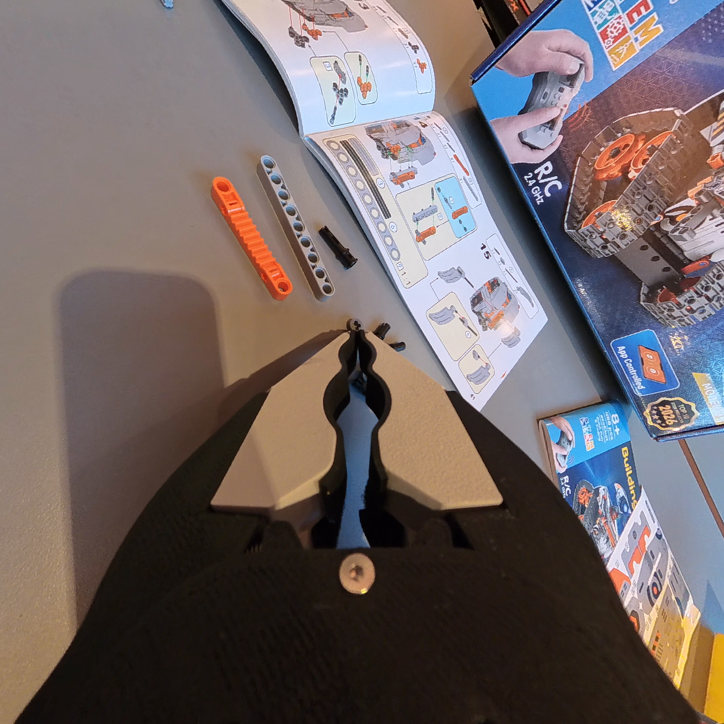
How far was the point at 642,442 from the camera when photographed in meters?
0.29

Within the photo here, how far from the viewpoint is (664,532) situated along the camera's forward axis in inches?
11.04

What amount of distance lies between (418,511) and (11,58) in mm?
199

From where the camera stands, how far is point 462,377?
0.615 ft

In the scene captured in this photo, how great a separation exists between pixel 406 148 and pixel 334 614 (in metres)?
0.23

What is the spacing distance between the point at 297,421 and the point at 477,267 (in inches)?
7.24

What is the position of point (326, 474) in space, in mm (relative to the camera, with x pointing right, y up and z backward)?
(-8, -26, -71)

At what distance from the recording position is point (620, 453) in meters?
0.26

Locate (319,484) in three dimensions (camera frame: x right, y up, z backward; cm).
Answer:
(-1.0, -2.8, -6.9)

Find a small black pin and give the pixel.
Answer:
(355, 324)

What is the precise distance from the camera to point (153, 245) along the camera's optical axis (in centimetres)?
11.8

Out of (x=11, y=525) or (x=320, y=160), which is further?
(x=320, y=160)

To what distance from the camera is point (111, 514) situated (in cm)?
9.7

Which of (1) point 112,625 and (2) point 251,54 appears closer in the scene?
(1) point 112,625

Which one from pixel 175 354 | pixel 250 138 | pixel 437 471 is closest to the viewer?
pixel 437 471

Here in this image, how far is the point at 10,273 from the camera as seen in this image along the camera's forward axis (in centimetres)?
9.6

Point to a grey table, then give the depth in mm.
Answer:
(98, 137), 115 mm

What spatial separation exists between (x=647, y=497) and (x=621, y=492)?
0.05 metres

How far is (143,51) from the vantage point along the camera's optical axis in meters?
0.13
